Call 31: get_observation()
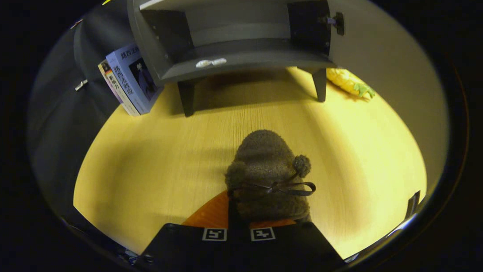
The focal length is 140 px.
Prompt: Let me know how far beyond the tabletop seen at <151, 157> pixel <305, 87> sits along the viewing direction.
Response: 88 millimeters

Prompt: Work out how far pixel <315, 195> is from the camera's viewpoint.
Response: 179 millimeters

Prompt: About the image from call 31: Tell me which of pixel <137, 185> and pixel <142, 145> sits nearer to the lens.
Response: pixel <137, 185>

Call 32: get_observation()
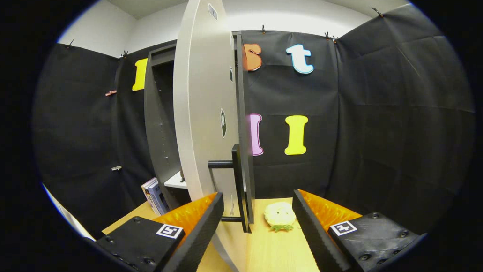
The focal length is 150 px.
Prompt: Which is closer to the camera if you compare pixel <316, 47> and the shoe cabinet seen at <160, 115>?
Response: the shoe cabinet seen at <160, 115>

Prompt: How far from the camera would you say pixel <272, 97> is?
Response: 986 millimeters

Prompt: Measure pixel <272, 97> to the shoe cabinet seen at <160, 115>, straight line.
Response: 704 millimeters

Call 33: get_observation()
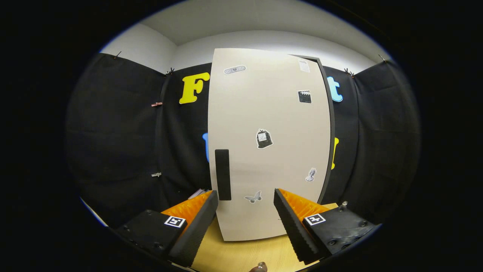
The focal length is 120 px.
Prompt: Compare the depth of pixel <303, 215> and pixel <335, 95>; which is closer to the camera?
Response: pixel <303, 215>

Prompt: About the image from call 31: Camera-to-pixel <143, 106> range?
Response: 381 millimeters

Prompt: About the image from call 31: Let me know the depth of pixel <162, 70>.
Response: 241 millimeters

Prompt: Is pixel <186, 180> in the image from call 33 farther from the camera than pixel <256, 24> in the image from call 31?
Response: yes

